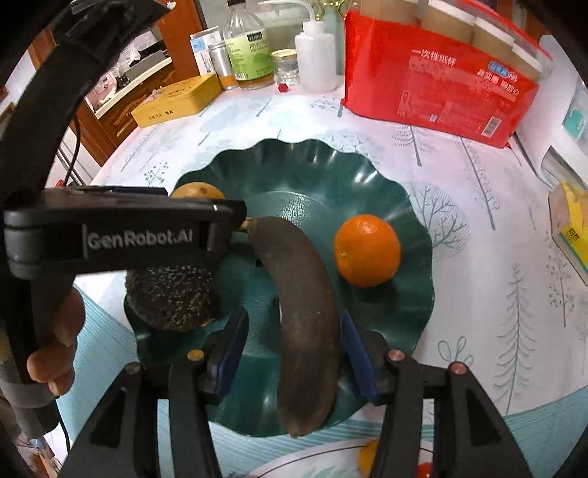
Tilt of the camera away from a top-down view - 30 deg
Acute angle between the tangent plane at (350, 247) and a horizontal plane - 44 deg
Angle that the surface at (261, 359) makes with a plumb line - 87 deg
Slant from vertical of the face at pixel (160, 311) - 49 deg
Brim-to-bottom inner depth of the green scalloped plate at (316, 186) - 2 cm
